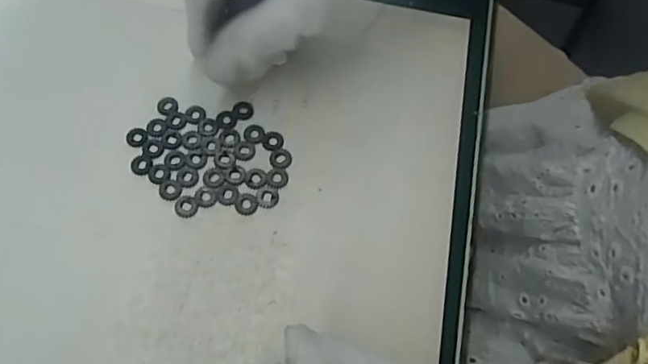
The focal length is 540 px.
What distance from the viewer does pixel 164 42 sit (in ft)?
0.939

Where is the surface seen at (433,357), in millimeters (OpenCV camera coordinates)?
(42, 70, 237)

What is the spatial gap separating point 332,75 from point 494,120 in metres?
0.222

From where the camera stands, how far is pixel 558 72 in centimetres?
60.4

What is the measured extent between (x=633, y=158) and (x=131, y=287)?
0.812 ft

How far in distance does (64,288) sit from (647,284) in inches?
10.12

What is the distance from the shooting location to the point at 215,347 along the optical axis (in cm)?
22.6

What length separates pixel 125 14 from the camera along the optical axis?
294 millimetres

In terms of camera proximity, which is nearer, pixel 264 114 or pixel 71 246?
pixel 71 246

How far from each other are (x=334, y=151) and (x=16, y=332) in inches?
6.39

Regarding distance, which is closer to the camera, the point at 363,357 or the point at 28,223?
the point at 363,357

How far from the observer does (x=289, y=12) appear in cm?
23.3

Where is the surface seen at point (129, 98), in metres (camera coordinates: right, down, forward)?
(-0.103, -0.044, 0.271)

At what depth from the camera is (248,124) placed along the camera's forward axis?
0.271m

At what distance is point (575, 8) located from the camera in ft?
3.655

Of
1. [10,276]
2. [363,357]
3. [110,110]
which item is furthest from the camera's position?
[110,110]

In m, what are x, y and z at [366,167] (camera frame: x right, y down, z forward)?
(0.019, -0.007, 0.265)

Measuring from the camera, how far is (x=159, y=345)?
224 millimetres

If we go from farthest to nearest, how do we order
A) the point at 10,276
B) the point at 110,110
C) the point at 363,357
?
the point at 110,110
the point at 10,276
the point at 363,357

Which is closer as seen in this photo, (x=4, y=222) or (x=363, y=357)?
(x=363, y=357)

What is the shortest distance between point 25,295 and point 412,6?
0.254 m

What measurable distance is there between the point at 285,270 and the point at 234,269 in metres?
0.022

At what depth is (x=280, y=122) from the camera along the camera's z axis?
0.272 metres
